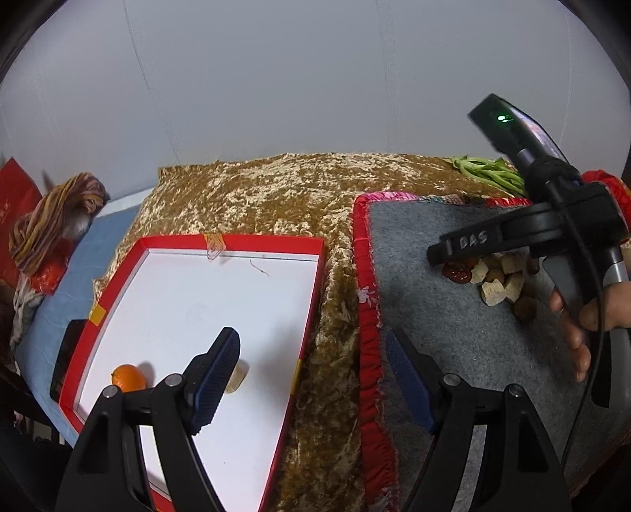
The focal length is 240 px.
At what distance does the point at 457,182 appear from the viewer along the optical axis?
0.929ft

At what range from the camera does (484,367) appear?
0.143 meters

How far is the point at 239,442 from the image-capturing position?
136 millimetres

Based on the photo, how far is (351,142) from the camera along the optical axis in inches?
13.91

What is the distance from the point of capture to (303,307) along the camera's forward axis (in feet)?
0.684

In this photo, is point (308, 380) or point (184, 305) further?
point (184, 305)

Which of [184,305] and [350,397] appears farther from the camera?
[184,305]

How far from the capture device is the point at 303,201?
11.45 inches

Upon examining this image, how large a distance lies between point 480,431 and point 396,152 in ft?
1.285

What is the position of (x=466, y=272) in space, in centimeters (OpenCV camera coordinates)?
(13.9, 0.6, 18.8)

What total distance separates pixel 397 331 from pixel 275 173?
30.8 cm

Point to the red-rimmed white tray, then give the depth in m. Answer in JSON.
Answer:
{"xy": [232, 240], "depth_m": 0.245}

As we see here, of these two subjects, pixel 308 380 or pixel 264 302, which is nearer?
pixel 308 380

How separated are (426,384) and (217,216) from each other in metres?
0.304

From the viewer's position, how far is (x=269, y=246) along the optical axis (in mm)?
242

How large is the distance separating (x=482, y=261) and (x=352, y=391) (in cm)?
16.7

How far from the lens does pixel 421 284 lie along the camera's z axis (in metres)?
0.197

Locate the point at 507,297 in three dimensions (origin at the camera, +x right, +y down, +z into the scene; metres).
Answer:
(0.181, 0.029, 0.170)

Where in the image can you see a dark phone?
[67,350]
